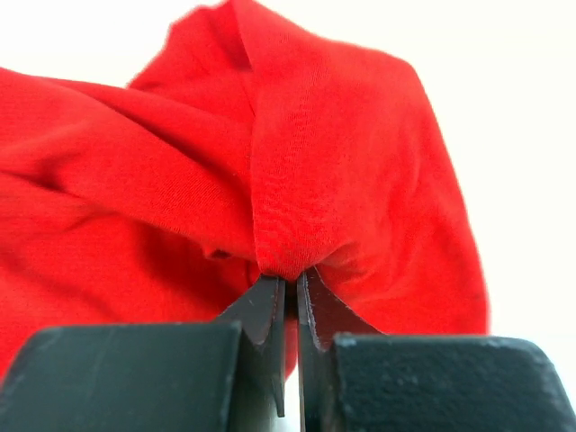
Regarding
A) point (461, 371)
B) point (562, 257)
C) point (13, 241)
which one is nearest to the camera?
point (461, 371)

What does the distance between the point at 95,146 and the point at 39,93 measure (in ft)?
0.112

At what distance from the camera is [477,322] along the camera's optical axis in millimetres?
171

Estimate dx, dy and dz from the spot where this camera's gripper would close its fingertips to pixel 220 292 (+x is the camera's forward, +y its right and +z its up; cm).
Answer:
(0.9, -3.2, -1.4)

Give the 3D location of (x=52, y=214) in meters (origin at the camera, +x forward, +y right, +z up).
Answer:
(0.145, -0.100, 0.003)

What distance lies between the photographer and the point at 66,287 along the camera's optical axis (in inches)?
5.87

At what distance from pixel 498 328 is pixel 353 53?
0.163 m

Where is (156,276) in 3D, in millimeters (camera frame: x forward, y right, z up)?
(151, -60, -24)

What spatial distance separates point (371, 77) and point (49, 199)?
13.9 centimetres

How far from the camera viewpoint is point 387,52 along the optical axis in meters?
0.157

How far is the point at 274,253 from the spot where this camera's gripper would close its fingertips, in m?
0.032

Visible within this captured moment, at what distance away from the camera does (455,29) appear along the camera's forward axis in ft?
0.508

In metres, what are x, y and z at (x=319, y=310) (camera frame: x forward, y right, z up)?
(0.087, 0.006, -0.022)

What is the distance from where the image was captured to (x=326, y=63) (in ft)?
0.440

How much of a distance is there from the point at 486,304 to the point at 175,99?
17.4 centimetres

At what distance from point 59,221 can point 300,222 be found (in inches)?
4.06

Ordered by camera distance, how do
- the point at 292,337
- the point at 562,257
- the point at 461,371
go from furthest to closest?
the point at 562,257, the point at 292,337, the point at 461,371

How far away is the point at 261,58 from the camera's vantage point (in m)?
0.138

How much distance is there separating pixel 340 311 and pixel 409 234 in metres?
0.084

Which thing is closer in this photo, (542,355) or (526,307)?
(542,355)

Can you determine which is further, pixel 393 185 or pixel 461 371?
pixel 393 185

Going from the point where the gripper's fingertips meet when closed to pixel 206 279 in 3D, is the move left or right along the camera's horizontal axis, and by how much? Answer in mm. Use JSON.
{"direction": "left", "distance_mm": 38}

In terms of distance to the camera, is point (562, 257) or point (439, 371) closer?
point (439, 371)

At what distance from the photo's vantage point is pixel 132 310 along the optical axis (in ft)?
0.494

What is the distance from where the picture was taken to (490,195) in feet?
0.572

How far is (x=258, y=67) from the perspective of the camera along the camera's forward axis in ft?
0.455

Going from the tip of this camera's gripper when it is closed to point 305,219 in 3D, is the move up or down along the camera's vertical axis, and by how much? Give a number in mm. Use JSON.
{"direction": "up", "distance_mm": 19}
